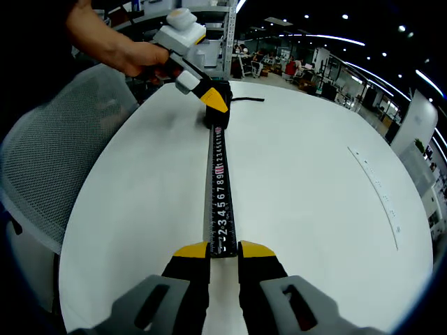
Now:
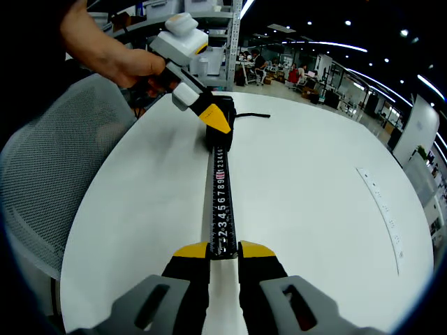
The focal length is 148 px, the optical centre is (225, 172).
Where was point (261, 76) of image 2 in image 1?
[257, 68]
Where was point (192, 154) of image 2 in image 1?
[192, 133]
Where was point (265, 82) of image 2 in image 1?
[261, 74]
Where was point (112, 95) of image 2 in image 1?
[114, 85]
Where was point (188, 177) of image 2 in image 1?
[189, 152]
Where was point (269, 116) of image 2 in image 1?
[265, 101]
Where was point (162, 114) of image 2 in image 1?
[163, 100]
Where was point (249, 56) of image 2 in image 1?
[245, 49]
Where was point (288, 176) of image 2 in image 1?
[284, 152]
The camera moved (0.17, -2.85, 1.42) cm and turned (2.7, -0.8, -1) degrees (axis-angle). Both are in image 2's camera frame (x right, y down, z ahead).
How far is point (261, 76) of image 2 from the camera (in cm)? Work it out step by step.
In image 1: (257, 68)
Lens distortion: too large to triangulate
Estimated depth ≈ 353.9 cm
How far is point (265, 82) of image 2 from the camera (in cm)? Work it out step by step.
In image 1: (261, 74)
Lens distortion: too large to triangulate
Estimated depth ≈ 377.7 cm
